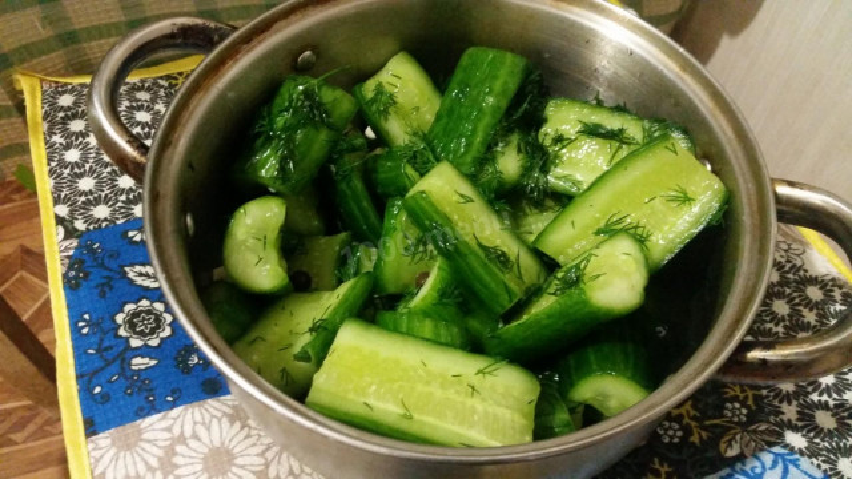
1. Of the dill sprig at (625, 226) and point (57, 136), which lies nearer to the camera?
dill sprig at (625, 226)
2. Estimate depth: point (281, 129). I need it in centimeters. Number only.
39.0
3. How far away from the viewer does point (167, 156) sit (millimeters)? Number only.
359
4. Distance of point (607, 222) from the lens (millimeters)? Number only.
377
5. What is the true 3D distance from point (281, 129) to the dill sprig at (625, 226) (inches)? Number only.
5.1
